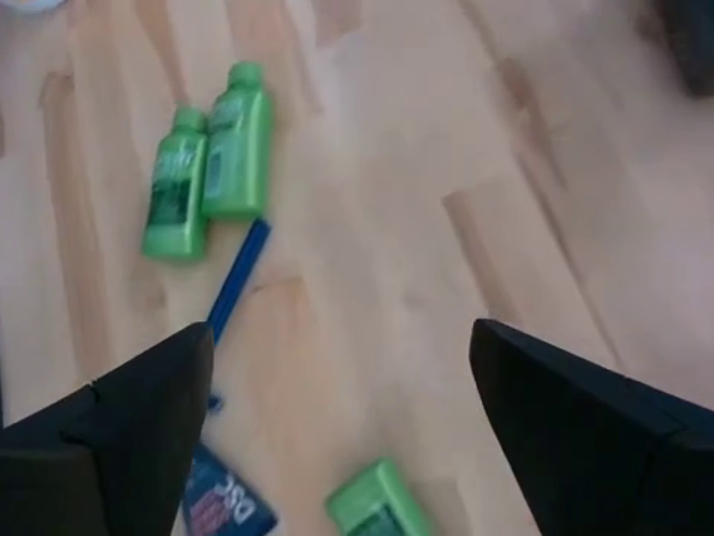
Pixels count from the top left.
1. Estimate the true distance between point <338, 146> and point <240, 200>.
2.7 in
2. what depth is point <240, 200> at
10.6 in
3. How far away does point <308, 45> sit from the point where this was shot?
12.3 in
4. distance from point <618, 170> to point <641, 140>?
0.7 in
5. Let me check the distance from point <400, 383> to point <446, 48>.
7.6 in
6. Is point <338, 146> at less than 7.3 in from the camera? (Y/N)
N
